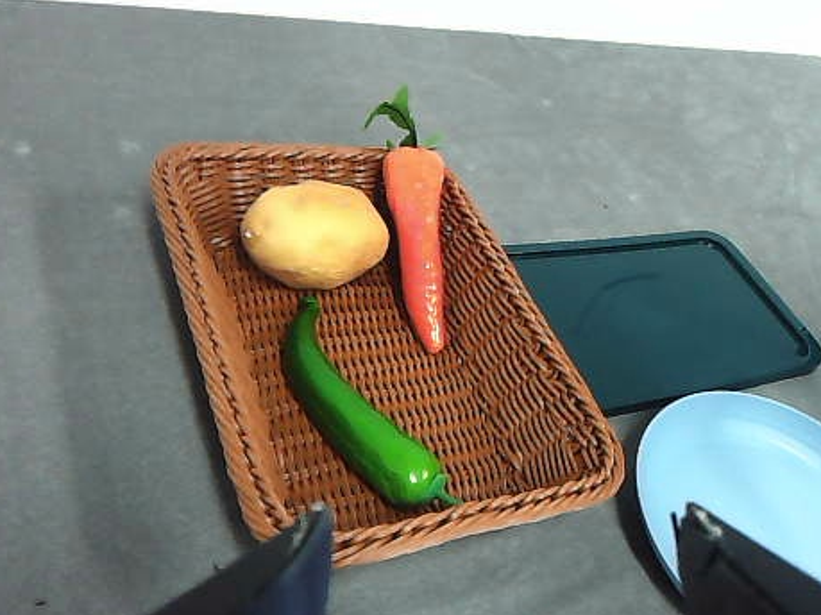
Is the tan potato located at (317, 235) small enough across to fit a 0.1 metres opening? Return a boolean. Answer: true
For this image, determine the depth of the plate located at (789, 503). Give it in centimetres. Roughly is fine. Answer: Somewhere near 53 centimetres.
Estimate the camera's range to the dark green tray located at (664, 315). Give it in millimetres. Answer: Close to 617 millimetres.
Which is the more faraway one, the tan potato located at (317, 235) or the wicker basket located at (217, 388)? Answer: Farther: the tan potato
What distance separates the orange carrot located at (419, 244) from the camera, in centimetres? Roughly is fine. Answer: Close to 51 centimetres.
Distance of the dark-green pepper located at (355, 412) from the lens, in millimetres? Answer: About 415 millimetres.
